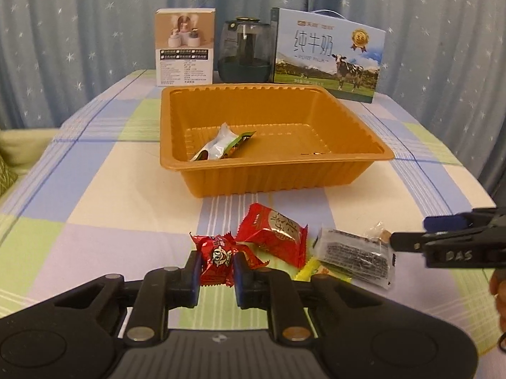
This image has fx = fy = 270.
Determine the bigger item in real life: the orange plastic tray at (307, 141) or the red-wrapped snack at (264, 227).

the orange plastic tray

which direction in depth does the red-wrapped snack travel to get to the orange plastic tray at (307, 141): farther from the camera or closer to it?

farther

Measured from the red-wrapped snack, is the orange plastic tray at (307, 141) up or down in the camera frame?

up

